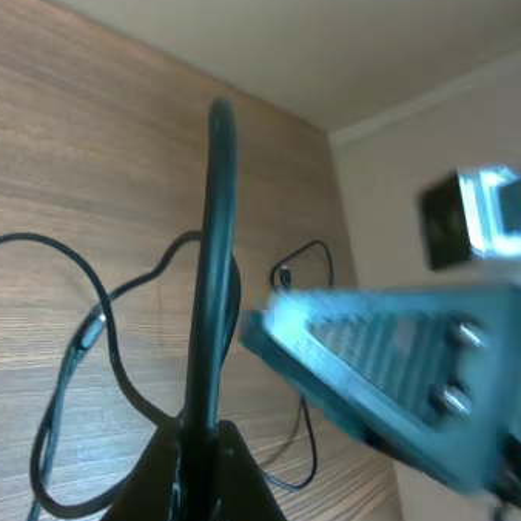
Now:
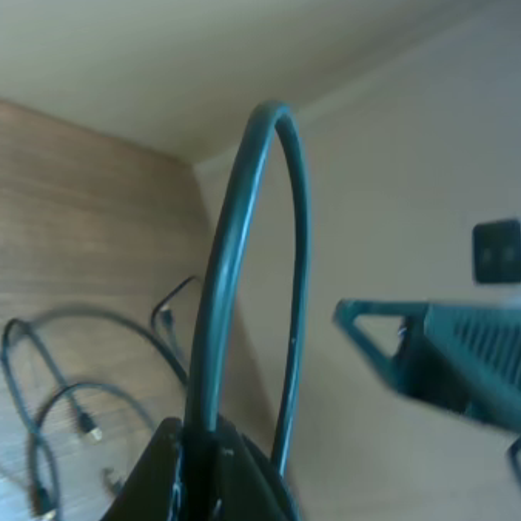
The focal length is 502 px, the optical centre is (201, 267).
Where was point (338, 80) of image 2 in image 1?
[501, 49]
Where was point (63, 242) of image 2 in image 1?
[198, 188]
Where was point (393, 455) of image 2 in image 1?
hidden
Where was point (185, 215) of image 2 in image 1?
[315, 182]
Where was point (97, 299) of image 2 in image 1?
hidden
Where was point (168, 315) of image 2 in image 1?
[287, 274]
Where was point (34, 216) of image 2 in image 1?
[174, 159]
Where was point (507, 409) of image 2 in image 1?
moved
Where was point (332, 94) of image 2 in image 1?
[492, 65]
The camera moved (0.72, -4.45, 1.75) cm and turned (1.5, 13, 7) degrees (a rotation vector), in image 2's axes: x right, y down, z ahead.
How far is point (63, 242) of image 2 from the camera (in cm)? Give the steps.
Match in image 1: (198, 188)
Lens distortion: small
With the camera's turn undone = (198, 188) rotated by (-1.5, -13, -7) degrees = (73, 207)
Parallax in y = 207 - 242 = -35 px
Pixels from centre = 207 - 267 = -60 px
Depth = (focal length * move down - pixels from centre * move ahead) / parallax = (502 * (-4.45) - (-60) * 1.75) / (-35) = (-2233.9 - (-105)) / (-35) = -2128.9 / (-35) = 60.8 cm
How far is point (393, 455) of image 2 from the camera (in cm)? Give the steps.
Match in image 1: hidden, so can't triangulate
Depth by eye: about 78.1 cm
